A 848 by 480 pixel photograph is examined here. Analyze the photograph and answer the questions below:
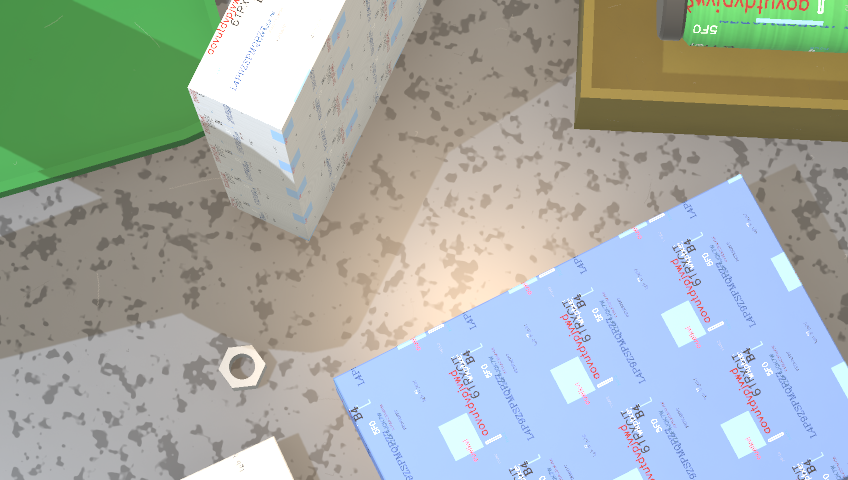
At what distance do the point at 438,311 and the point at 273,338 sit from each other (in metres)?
0.106

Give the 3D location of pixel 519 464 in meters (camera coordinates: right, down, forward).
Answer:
(0.057, 0.135, 1.455)

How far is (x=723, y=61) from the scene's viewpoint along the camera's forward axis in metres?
1.561

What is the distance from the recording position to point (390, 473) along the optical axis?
4.772 ft

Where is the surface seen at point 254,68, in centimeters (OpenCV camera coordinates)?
(-9.0, -9.1, 127.8)

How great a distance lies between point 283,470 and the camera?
58.31 inches

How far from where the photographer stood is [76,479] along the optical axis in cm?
150.9

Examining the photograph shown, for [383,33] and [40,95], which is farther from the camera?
[40,95]

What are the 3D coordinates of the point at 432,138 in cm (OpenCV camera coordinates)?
(0.5, -6.5, 155.5)

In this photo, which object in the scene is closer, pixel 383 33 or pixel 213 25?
pixel 383 33

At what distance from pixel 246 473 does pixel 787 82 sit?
42.8cm

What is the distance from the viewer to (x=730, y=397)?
4.800ft

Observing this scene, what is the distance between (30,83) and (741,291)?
18.69 inches

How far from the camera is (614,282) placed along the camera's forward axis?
147.9cm

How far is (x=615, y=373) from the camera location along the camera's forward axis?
1467 millimetres

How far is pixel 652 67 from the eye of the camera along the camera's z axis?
1.561m

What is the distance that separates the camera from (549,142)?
5.097ft

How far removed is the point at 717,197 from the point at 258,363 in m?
0.303

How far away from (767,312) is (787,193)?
105 mm

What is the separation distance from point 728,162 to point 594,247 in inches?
4.90
